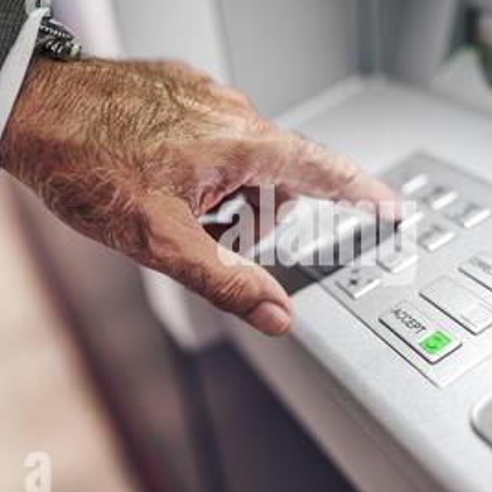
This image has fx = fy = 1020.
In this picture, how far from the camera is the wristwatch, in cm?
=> 45.9
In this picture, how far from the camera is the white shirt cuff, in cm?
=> 44.5
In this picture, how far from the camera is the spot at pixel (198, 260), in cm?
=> 42.4
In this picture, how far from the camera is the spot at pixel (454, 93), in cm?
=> 53.6
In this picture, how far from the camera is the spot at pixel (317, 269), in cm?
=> 45.3
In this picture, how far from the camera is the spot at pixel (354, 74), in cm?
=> 58.0
